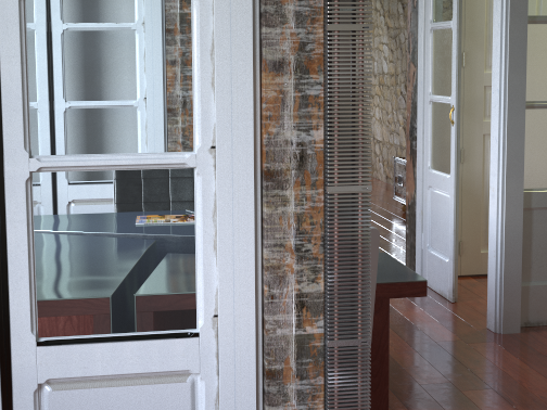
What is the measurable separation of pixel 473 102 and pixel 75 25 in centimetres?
417

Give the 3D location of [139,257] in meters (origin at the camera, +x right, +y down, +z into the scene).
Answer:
(-0.33, 0.13, 2.39)

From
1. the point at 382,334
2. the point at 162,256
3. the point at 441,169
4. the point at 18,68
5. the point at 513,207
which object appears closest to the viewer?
the point at 18,68

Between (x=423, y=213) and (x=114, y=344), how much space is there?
3860mm

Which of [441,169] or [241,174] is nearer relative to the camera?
[241,174]

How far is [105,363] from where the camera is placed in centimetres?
239

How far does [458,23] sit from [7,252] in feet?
11.9

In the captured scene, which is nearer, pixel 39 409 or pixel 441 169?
pixel 39 409

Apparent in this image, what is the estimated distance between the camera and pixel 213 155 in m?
2.37

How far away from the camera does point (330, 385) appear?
96.9 inches

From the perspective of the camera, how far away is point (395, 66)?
10.4m

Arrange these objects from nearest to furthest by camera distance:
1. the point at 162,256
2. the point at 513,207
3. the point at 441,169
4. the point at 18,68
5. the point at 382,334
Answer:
the point at 18,68
the point at 162,256
the point at 382,334
the point at 513,207
the point at 441,169

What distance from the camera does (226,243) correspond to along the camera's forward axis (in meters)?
2.39

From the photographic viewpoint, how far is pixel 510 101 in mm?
4783

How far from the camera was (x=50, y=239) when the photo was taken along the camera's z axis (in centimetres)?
234

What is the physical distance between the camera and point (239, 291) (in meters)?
2.42

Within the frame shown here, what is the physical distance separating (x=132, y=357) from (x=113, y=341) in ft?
0.21

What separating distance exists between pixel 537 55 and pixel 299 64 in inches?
113

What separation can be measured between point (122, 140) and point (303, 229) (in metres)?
0.50

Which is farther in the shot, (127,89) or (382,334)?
(382,334)

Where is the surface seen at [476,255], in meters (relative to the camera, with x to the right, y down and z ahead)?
(1.31, 0.32, 6.22)

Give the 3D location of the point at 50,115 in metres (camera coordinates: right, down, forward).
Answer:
(-0.54, -0.22, 2.30)

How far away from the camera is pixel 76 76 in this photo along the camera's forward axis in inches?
90.3
